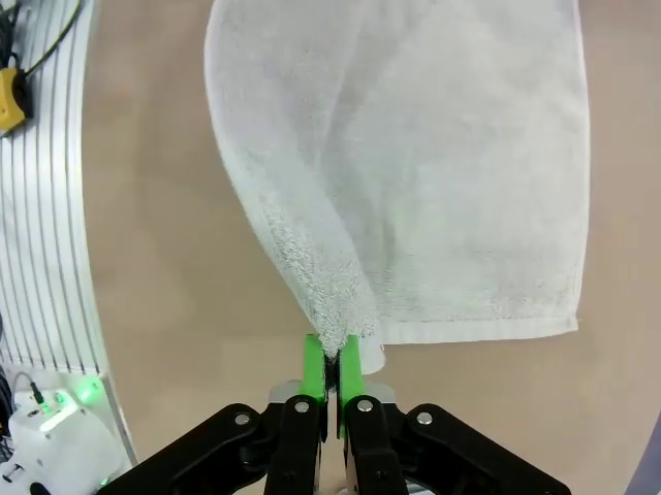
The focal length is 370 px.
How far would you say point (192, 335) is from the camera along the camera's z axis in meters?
0.275

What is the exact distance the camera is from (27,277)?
0.416 meters

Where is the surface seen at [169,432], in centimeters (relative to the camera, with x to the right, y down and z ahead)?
(-14.8, 16.1, 29.3)

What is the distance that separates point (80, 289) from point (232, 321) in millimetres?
295

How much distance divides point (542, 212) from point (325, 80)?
187mm

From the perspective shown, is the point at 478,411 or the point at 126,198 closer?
the point at 126,198

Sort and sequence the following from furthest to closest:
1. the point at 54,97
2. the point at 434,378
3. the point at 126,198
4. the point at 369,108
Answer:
the point at 54,97, the point at 434,378, the point at 126,198, the point at 369,108

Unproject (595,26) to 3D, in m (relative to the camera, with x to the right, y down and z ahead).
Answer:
(0.235, -0.206, 0.226)

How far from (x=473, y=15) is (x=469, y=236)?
0.173 metres

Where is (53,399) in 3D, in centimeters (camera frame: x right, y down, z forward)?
(-40.8, 21.0, 40.9)

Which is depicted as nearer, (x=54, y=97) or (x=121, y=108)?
(x=121, y=108)

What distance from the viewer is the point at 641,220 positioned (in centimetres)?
25.5

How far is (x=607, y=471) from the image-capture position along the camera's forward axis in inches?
12.05

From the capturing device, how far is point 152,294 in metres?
0.270

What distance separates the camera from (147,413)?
0.290 m

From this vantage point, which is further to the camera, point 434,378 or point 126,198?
point 434,378

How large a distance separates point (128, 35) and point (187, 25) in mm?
54

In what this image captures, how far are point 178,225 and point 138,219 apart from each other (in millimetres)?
35

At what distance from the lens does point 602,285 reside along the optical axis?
0.265 meters

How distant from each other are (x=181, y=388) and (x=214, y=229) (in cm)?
13.9

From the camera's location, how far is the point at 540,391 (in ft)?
0.927

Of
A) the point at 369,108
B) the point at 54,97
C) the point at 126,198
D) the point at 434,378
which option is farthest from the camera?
the point at 54,97

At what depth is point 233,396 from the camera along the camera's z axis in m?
0.284
